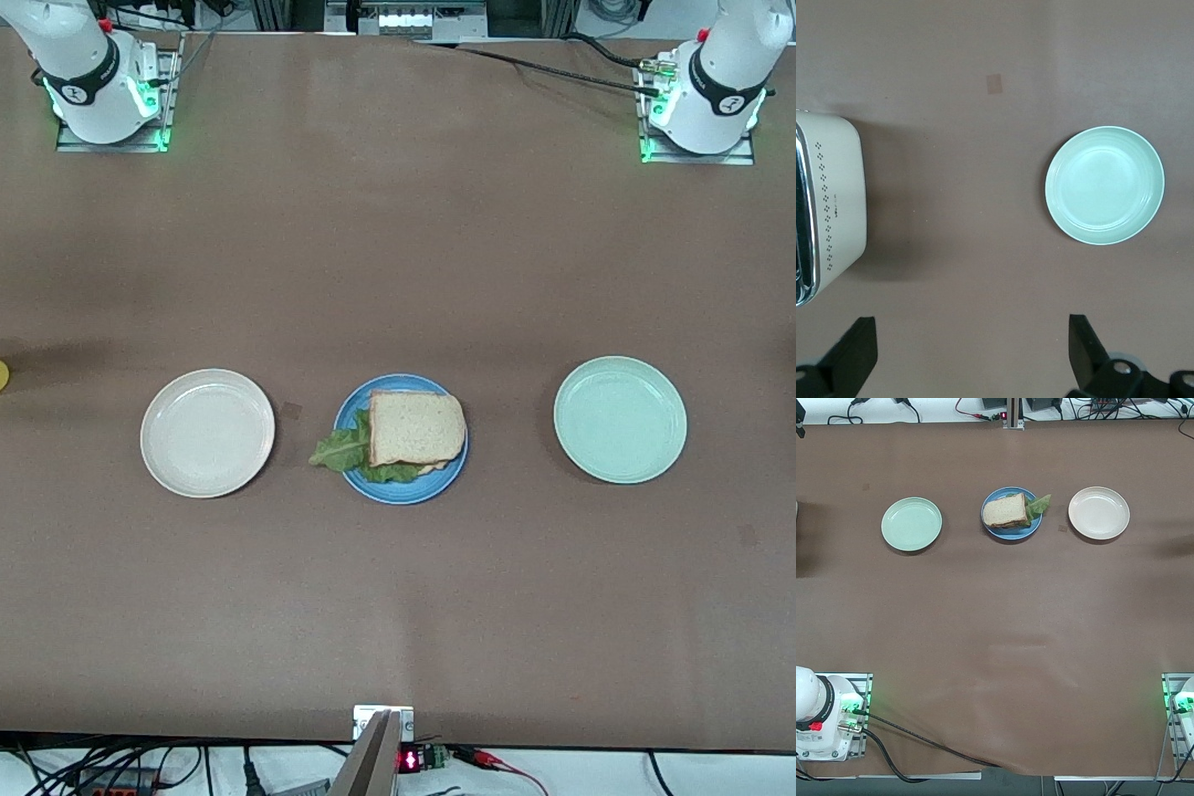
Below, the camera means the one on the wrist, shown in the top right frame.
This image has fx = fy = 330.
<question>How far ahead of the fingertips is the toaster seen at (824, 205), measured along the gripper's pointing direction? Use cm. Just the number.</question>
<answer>24.4</answer>
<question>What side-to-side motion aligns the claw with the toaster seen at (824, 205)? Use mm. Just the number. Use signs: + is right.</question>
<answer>-203</answer>
